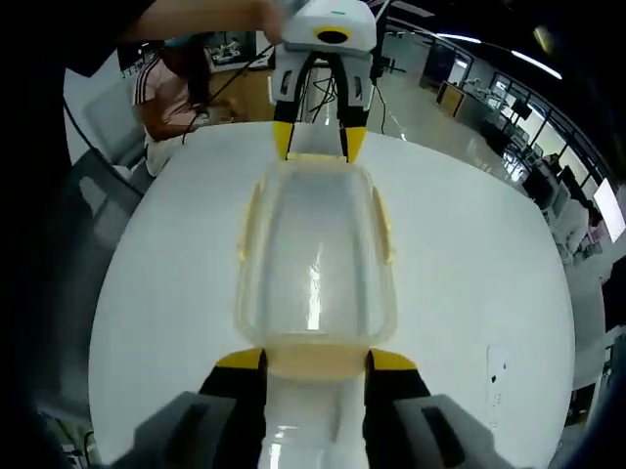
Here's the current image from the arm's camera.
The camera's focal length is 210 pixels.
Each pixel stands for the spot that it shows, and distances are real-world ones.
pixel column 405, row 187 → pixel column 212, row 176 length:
32cm
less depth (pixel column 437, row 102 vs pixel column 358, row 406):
pixel column 358, row 406
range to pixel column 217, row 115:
79cm
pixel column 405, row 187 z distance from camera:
31cm
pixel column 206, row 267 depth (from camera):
22cm
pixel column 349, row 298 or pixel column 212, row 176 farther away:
pixel column 212, row 176
